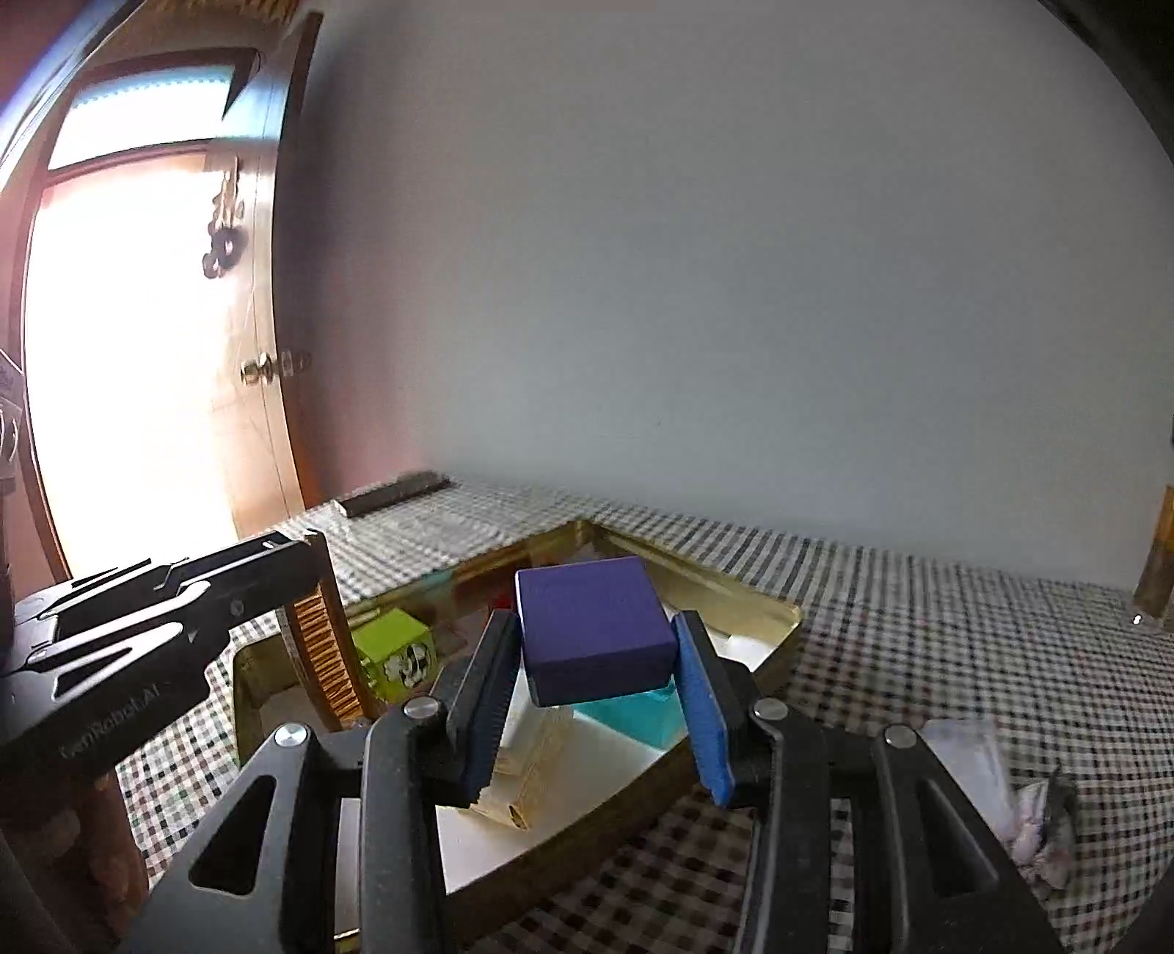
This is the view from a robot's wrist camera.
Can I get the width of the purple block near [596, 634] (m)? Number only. 0.033
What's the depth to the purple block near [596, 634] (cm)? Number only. 9.8
